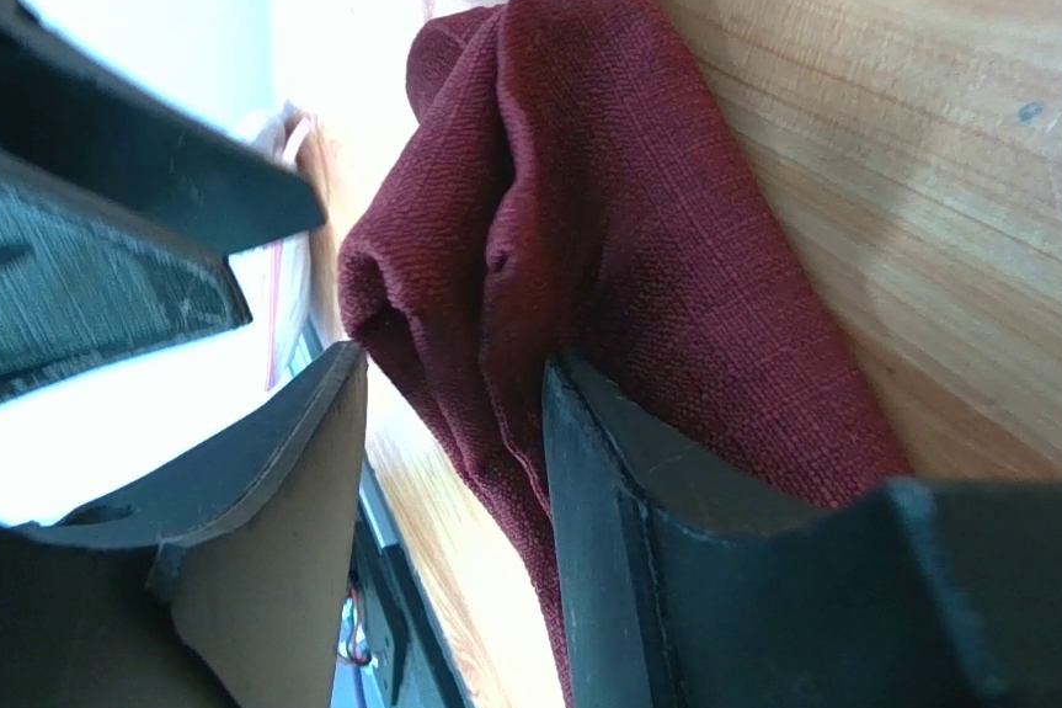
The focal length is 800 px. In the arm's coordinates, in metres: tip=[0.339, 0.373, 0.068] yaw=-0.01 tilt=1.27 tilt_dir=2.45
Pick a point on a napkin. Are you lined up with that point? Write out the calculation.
Napkin: at (599, 201)
Spot straight below the gripper: (449, 361)
Offset right in the image ~ 0.011 m
Offset up in the image ~ 0.030 m
Image right, in the arm's axes = (cos(yaw), sin(yaw)) = (cos(-0.01), sin(-0.01)) = (1.000, -0.010)
Image up, in the arm's axes = (-sin(yaw), cos(yaw)) = (0.010, 1.000)
Move = offset right * image right + offset up * image up = 0.011 * (1.000, -0.010) + 0.030 * (0.010, 1.000) = (0.011, 0.030) m
New position = tip + move = (0.339, 0.373) + (0.011, 0.030) = (0.350, 0.403) m
Length of the move = sqrt(0.011**2 + 0.030**2) = 0.032 m
Lined up (within 0.02 m)? 0.032 >= 0.02, so no
